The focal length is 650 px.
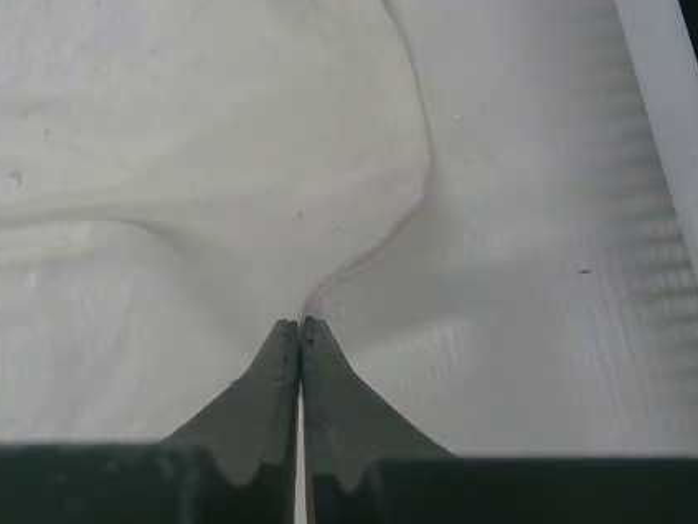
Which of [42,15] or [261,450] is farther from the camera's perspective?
[42,15]

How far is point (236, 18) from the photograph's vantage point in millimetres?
315

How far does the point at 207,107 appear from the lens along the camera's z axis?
0.318 meters

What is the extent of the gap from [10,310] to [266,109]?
0.187 m

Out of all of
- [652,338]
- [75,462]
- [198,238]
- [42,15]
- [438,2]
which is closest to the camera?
[75,462]

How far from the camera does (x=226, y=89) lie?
1.036ft

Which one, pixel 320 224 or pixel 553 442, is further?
pixel 320 224

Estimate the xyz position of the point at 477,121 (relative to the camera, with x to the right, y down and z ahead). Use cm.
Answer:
(5.6, -6.1, 28.3)

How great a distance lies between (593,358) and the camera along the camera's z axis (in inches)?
10.50

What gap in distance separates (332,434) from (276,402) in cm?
1.4

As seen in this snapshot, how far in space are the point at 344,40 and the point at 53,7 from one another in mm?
176

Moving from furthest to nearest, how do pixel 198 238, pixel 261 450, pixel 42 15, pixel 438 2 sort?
pixel 42 15
pixel 198 238
pixel 438 2
pixel 261 450

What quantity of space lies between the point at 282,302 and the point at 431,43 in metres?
0.136

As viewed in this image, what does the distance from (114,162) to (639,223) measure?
253 mm

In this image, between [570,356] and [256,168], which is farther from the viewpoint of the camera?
[256,168]

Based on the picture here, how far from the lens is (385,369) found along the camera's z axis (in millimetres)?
291

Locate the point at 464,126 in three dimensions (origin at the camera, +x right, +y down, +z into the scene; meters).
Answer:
(0.050, -0.060, 0.285)

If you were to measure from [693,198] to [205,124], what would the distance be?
0.225 m

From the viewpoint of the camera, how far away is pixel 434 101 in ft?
0.947

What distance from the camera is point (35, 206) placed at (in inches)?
13.73

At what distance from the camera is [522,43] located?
27.8 cm

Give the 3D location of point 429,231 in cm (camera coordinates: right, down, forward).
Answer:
(3.5, -1.4, 28.7)

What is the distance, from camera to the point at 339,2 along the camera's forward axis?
301 mm
